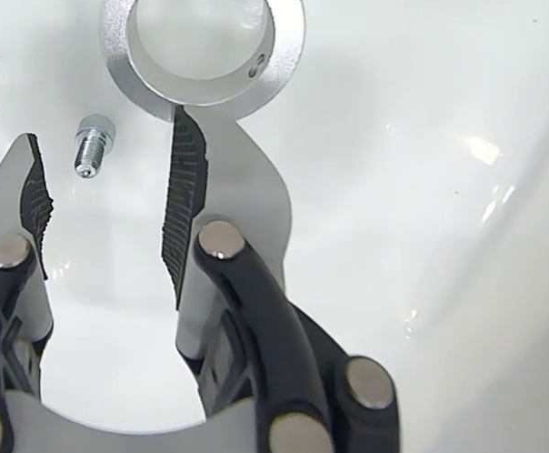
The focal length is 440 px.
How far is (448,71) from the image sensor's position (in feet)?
0.434

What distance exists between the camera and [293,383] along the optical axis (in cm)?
7.3

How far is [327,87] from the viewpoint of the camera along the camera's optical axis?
0.430 ft

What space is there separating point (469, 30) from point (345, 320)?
0.135 meters

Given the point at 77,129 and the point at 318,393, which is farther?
the point at 77,129

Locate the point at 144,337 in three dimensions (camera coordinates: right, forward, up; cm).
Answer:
(-6.6, 22.5, -5.7)

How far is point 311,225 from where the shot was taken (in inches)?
6.81

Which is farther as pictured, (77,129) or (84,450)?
(77,129)

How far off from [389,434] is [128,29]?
0.097 meters

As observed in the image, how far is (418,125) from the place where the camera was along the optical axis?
14.5 centimetres

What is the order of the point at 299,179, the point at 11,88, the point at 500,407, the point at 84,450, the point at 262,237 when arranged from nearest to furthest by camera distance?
the point at 84,450
the point at 262,237
the point at 11,88
the point at 299,179
the point at 500,407

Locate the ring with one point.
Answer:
[117, 17]

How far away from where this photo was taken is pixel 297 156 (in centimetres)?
14.9

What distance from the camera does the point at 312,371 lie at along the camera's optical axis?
0.075 meters

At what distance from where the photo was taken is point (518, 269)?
200 mm

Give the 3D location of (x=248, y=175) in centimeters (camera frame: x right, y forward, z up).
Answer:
(-0.6, 10.0, 1.1)

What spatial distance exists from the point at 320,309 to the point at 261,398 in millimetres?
144

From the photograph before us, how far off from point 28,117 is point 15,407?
3.88 inches
